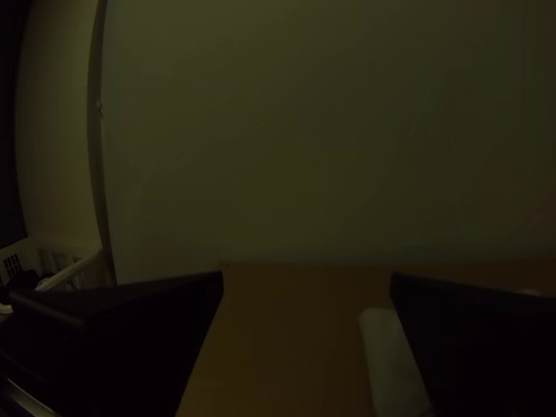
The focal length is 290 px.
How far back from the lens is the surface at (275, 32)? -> 20.4 inches
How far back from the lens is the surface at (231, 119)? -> 22.8 inches
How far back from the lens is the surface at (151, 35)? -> 21.8 inches
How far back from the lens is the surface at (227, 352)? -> 13.8 inches
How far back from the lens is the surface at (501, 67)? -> 17.5 inches
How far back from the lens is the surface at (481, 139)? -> 19.7 inches
